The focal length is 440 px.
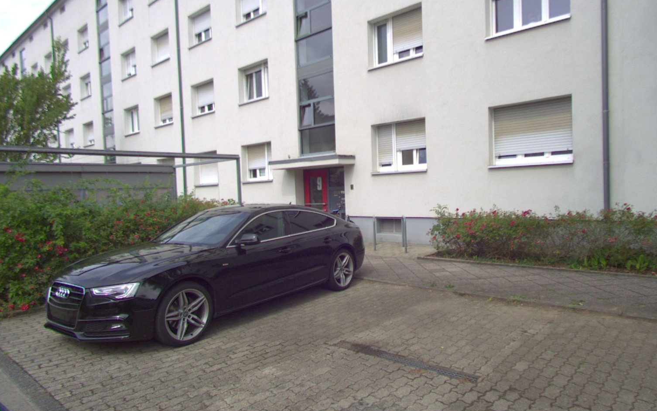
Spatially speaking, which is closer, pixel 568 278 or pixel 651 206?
pixel 568 278

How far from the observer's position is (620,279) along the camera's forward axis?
657 centimetres

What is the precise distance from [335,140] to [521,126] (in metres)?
5.27

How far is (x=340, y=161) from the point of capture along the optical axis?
39.3 ft

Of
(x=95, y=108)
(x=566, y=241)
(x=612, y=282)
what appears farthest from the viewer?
(x=95, y=108)

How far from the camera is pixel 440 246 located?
10718mm

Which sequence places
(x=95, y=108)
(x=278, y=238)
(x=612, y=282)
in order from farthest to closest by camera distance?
(x=95, y=108) → (x=612, y=282) → (x=278, y=238)

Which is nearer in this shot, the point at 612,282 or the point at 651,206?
the point at 612,282

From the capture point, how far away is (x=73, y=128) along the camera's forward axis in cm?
2855

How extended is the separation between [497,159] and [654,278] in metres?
4.18

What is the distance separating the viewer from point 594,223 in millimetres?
7360

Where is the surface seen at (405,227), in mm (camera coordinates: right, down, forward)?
(1775, 502, 9872)

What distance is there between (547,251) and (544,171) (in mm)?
1902

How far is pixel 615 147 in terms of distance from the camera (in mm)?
8042

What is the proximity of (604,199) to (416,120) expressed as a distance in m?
4.61

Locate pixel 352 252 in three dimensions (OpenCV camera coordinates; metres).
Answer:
(0.41, 0.75, 7.11)

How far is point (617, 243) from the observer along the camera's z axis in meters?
6.65

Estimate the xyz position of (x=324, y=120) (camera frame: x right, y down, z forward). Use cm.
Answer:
(-12, -293, 1540)

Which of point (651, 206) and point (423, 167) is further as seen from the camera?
point (423, 167)

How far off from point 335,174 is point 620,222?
32.0 feet

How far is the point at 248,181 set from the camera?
645 inches

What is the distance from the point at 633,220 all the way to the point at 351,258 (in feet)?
16.4

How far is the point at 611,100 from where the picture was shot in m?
8.02
